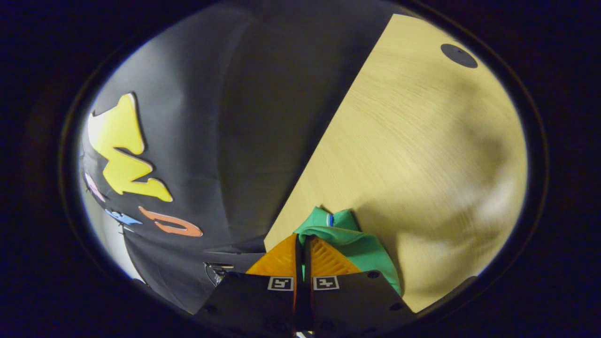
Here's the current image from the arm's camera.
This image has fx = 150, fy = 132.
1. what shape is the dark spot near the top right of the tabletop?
it looks like an oval.
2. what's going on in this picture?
a gripper with orange fingers is at a piece of green fabric by the edge of a light wood-look table, with a dark surface and some colourful shapes off to the left.
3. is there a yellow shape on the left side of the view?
yes, there's a bright yellow zigzag-like shape over on the left.
4. Depth reading at pixel (221, 85) (centimeters)?
15.7 cm
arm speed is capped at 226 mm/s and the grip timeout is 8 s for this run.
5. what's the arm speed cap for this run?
226 mm/s
